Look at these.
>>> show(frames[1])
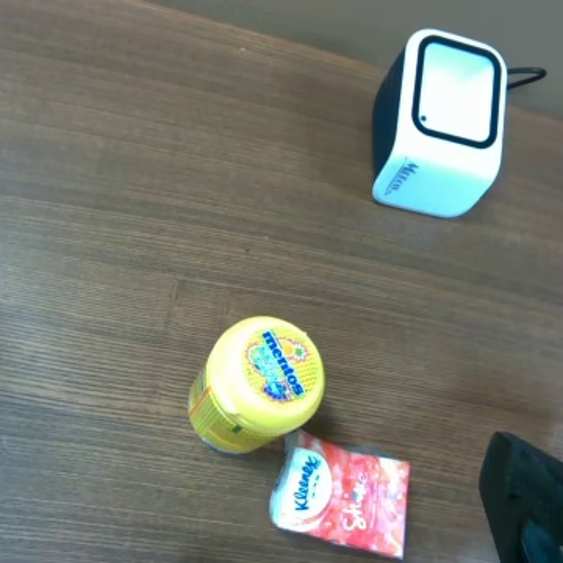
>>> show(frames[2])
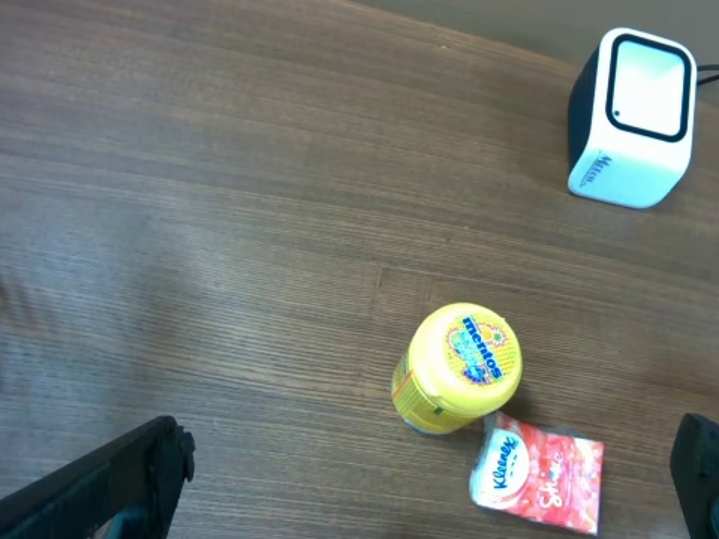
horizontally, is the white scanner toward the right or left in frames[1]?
right
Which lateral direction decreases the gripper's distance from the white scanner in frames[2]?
right
